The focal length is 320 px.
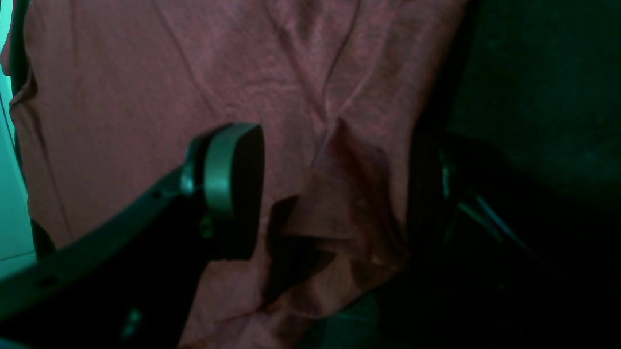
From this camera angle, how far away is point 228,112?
0.593 feet

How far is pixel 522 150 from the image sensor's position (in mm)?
91

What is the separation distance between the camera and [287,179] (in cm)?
14.2

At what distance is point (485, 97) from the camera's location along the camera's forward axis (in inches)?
3.73
